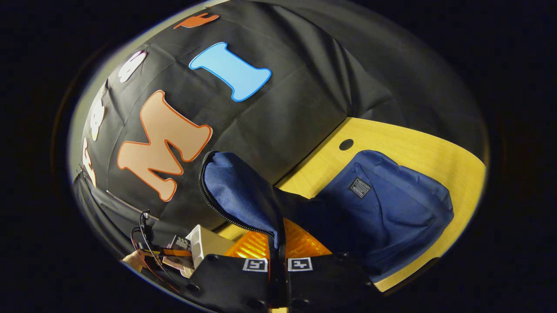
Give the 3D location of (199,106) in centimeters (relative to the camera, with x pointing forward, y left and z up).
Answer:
(35.8, 24.8, 19.1)

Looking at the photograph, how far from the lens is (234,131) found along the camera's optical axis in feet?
1.368

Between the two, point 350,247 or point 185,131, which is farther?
point 185,131

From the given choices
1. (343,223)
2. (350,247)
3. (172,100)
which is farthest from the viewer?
(172,100)

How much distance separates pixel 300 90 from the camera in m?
0.424

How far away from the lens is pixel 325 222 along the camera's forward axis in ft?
0.758

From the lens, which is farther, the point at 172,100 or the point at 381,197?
the point at 172,100

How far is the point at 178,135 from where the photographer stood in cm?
35.5

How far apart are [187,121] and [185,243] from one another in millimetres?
499

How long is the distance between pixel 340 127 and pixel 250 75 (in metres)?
0.419

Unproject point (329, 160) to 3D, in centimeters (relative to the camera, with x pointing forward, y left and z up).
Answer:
(45.2, -17.5, 0.0)

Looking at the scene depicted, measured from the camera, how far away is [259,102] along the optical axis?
1.341 ft

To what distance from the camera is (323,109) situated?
476 millimetres

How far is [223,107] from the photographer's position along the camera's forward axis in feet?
1.256

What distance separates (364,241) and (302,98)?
493mm

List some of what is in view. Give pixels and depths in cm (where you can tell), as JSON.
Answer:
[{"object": "yellow table", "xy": [418, 143]}, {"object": "shelf", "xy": [204, 243], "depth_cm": 30.9}]

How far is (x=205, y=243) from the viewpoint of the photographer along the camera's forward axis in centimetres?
31.2

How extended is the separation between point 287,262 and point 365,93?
67.0 centimetres
